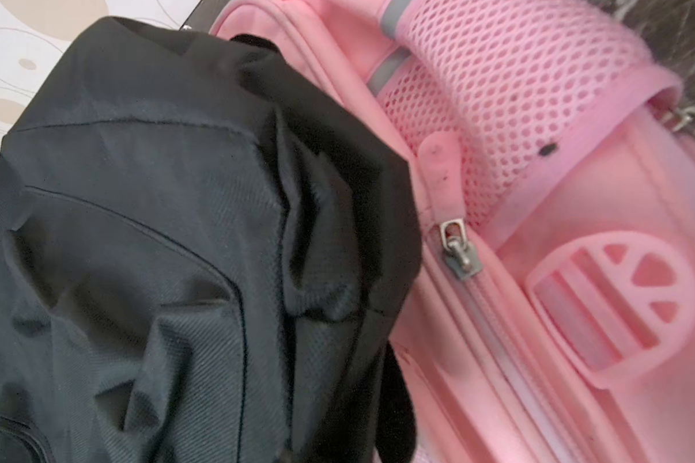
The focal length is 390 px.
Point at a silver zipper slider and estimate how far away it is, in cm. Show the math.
Pixel: (461, 257)
Edge pixels: (446, 221), (469, 277)
Size in the image = sqrt((469 - 446)**2 + (277 - 221)**2) = 61 px
Physical size ~ 1.8 cm
Distance from the camera = focal length * physical size / size in the image = 390 * 1.8 / 61 = 11.5 cm
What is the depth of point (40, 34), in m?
0.443
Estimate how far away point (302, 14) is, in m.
0.191
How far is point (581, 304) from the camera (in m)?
0.103
